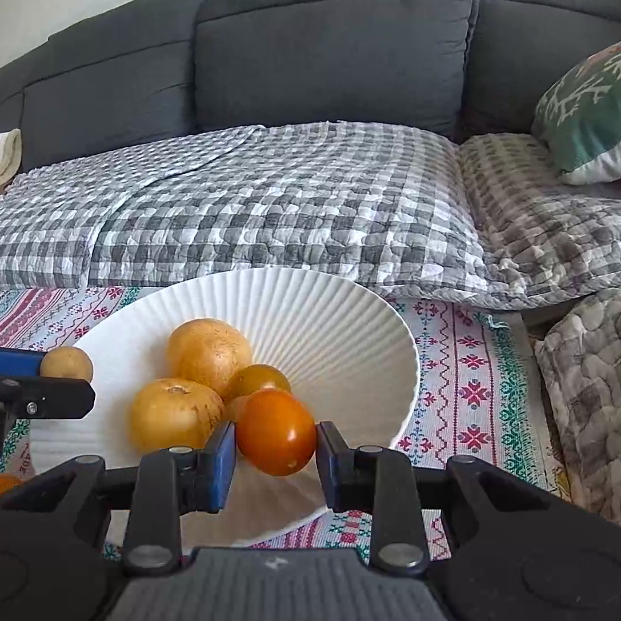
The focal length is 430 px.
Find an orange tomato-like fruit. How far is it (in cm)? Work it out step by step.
Location: (276, 431)
Edge pixels: (242, 404), (308, 460)
Apparent size = √((308 − 242)² + (460 − 404)²) = 87 px
True size ≈ 3.1 cm
Depth = focal length × true size / apparent size = 430 × 3.1 / 87 = 15.3 cm
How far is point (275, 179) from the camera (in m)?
0.41
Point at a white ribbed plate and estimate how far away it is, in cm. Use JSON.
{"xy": [346, 353], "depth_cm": 23.8}
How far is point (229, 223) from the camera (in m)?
0.36
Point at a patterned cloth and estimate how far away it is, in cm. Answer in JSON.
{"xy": [479, 405], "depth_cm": 21.6}
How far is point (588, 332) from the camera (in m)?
0.19
